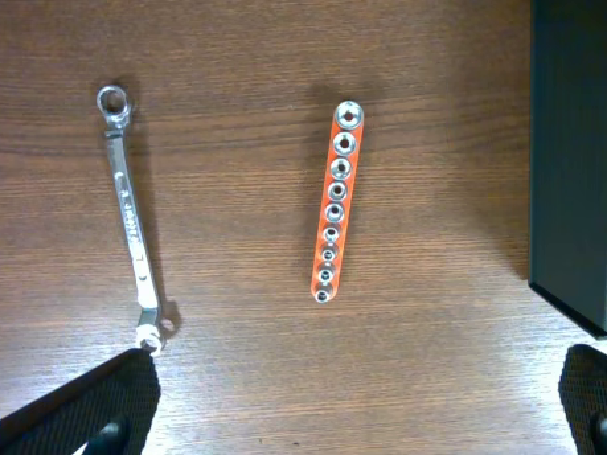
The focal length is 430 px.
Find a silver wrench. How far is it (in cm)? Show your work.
Location: (113, 99)
Edges: (111, 84), (155, 355)
Size in pixels = sqrt((155 - 111)**2 + (355 - 84)**2) = 275 px
Real size ~ 17.0 cm
Depth = focal length * real size / size in pixels = 430 * 17.0 / 275 = 26.6 cm
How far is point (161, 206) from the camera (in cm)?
26.6
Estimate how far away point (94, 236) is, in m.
0.268
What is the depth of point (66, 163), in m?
0.261
